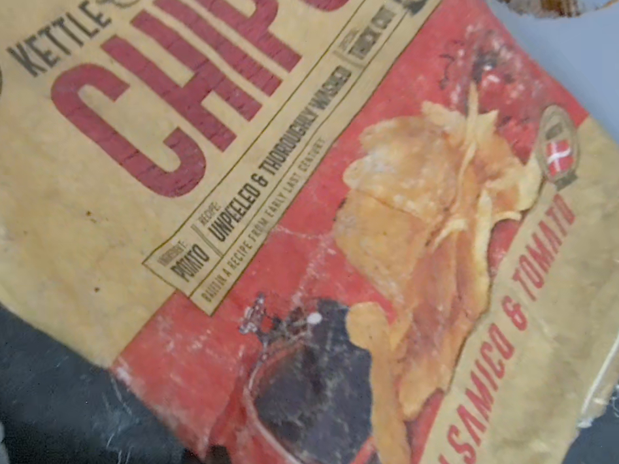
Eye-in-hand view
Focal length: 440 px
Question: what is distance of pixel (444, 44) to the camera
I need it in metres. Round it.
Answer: approximately 0.19 m

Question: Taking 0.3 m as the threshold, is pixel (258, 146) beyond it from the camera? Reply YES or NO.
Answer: NO

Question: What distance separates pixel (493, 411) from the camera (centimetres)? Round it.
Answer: approximately 17 cm

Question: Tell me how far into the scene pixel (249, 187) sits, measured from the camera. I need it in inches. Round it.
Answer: approximately 6 in

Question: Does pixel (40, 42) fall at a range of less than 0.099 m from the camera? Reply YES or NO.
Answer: NO

